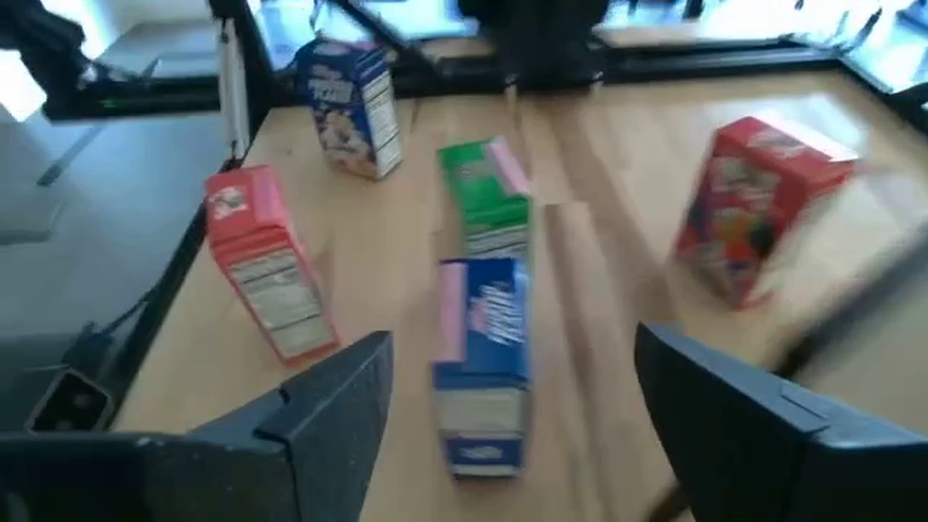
[request] What's the planar correction from the current tool axis to the blue box at (486,355)?
[A] 5 mm to the left, 50 mm up [B] 5 mm to the left, 50 mm down
[reply] B
[request] how far is the blue box at (486,355) in front of gripper along the direction its pointing
[A] 74 mm [B] 52 mm
[reply] A
